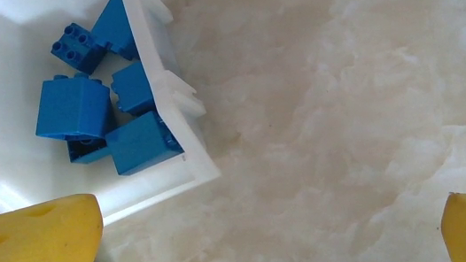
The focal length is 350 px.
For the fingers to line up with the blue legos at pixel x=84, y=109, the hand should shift 12.5 cm left.
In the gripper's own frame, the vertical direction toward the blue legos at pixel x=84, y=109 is down.
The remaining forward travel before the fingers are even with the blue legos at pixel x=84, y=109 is 13.4 cm.
